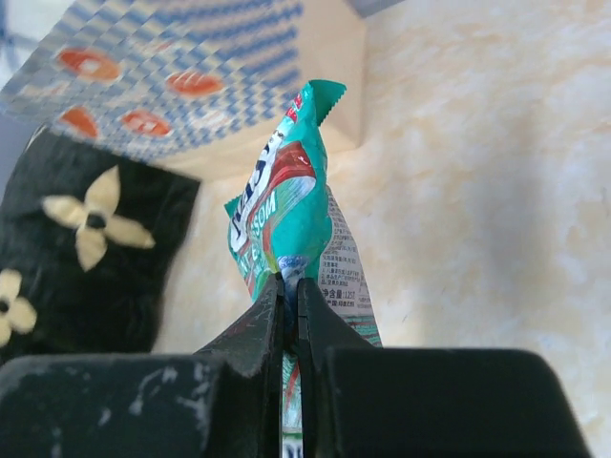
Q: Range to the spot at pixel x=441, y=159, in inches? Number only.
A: 13.5
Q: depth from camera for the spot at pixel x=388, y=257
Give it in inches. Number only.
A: 14.2
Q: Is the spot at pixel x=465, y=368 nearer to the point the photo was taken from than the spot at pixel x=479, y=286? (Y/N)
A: Y
